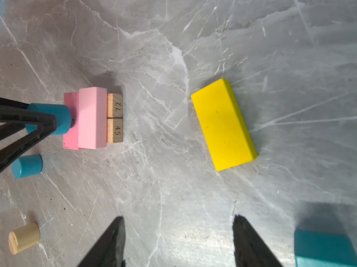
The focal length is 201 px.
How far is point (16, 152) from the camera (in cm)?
17.0
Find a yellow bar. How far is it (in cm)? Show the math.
Pixel: (223, 123)
Opposite edges: (208, 85), (238, 165)
Size in pixels = sqrt((238 - 208)**2 + (165 - 85)**2) = 85 px
Real size ~ 6.0 cm
Depth = focal length * real size / size in pixels = 201 * 6.0 / 85 = 14.2 cm
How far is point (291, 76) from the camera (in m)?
0.14
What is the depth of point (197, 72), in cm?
17.8
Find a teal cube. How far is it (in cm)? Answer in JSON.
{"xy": [328, 261], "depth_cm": 10.5}
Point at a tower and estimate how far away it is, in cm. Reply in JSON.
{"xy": [89, 117], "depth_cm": 20.8}
